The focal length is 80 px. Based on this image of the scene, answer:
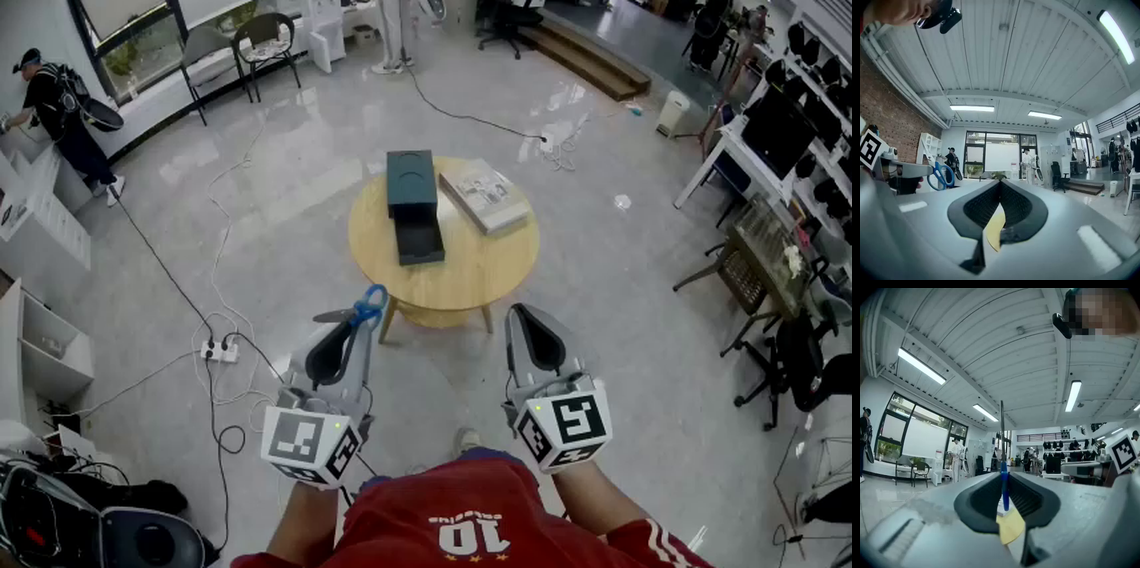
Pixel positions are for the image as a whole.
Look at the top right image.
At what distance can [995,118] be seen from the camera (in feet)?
10.610

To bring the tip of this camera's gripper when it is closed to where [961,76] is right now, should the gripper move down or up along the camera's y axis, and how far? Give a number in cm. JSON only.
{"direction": "up", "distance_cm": 139.2}

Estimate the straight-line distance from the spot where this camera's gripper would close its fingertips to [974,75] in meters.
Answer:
1.954

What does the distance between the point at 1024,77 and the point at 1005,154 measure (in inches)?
118.81

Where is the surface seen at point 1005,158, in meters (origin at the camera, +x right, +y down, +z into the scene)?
(0.236, 0.835, 3.686)

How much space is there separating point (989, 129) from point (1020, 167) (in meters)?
2.262

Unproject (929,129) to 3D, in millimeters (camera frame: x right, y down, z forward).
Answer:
(-2572, -377, 2432)

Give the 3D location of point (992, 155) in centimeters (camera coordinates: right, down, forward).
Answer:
(-33.1, 67.6, 363.9)

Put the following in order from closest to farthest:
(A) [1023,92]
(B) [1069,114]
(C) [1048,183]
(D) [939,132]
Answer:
(A) [1023,92], (B) [1069,114], (C) [1048,183], (D) [939,132]

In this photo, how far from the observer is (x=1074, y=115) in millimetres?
2527

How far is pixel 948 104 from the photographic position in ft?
7.301

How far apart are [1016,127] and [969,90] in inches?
98.74

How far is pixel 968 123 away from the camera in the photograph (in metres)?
3.495

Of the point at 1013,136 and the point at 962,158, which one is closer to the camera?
the point at 962,158

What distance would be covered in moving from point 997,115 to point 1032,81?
69.96 inches

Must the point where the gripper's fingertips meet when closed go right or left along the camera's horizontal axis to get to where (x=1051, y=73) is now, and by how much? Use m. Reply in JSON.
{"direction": "right", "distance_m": 1.056}

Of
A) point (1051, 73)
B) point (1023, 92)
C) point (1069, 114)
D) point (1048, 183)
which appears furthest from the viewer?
point (1048, 183)

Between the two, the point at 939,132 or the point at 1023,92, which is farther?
the point at 939,132

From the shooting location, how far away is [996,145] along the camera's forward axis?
3760mm

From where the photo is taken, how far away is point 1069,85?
53.96 inches

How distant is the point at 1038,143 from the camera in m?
3.825

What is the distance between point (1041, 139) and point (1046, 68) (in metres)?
3.270

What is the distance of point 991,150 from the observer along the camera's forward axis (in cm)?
368.5

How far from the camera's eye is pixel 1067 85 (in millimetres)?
1402

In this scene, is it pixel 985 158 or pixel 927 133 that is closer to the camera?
pixel 927 133

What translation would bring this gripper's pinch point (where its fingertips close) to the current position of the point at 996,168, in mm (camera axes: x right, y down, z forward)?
(-174, 1223, 3423)

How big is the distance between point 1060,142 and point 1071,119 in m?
1.462
